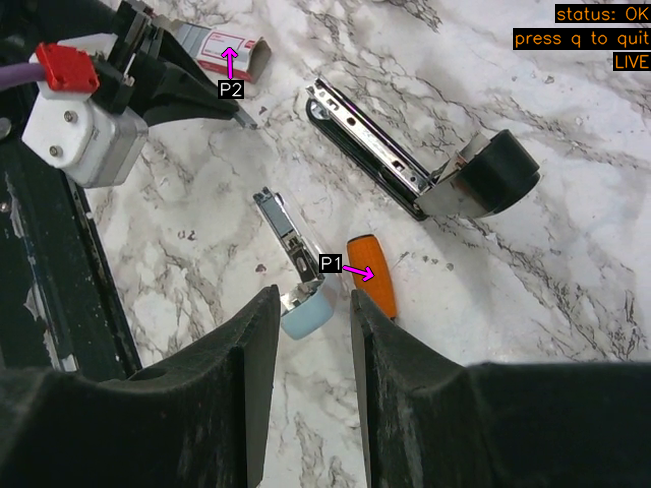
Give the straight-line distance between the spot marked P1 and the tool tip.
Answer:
approx 5.7in
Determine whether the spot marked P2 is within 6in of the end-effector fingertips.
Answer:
nope
